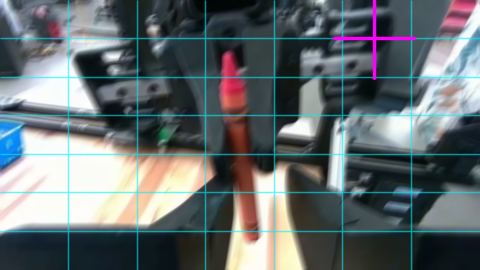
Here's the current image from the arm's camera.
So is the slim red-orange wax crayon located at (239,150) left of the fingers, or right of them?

left

